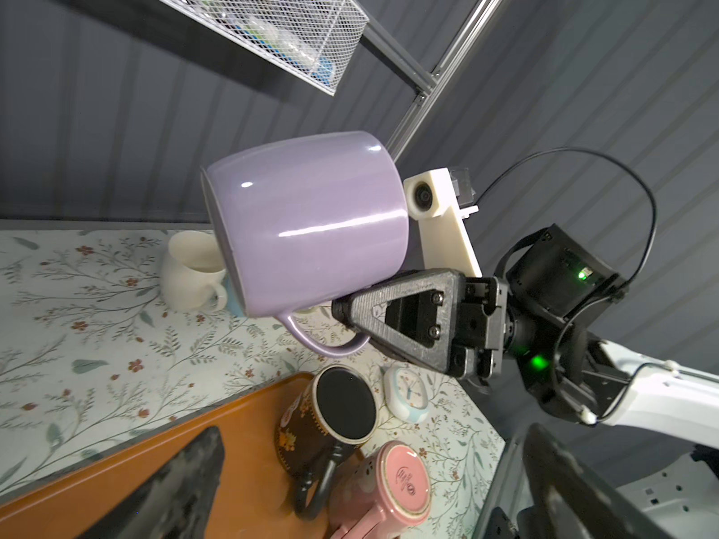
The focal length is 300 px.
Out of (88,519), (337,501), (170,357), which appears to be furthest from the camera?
(170,357)

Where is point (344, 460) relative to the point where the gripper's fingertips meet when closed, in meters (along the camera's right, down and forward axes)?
(-0.021, 0.169, 0.279)

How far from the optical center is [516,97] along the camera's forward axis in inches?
26.10

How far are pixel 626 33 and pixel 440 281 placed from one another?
0.70 m

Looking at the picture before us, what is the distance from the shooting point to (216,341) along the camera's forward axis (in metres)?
0.48

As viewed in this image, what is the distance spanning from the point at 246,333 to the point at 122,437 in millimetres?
203

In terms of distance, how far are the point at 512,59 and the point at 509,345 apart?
67.8 cm

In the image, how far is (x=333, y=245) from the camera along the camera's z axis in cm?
14.1

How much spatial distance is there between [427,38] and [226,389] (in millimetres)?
762

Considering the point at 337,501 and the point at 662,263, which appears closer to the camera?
the point at 337,501

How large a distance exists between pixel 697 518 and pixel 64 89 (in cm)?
85.9

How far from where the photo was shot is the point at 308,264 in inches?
5.45

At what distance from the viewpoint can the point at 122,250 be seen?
1.633 feet

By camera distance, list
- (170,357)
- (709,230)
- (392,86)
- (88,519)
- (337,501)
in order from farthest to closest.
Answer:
(392,86)
(709,230)
(170,357)
(337,501)
(88,519)

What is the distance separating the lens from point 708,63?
48.2 centimetres

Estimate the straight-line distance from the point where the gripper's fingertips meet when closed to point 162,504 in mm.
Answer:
53

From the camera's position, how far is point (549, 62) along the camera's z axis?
2.030 feet

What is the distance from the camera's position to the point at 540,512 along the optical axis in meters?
0.08

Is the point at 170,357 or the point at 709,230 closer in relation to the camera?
the point at 170,357

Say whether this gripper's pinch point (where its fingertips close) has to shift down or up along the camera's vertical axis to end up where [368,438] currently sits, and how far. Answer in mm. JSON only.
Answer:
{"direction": "down", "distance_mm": 146}

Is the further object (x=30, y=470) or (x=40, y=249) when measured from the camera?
(x=40, y=249)

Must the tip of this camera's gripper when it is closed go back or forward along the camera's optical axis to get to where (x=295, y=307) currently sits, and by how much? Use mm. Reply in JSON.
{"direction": "forward", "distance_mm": 56}

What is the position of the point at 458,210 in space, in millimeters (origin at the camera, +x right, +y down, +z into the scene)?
(75, -41, 225)

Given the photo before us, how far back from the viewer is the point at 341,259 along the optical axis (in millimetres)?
146

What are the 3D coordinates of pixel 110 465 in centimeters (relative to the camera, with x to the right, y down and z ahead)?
(-25.4, 18.7, 32.1)

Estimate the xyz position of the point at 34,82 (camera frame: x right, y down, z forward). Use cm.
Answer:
(-38.0, -20.5, 37.4)

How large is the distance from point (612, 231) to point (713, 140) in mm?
190
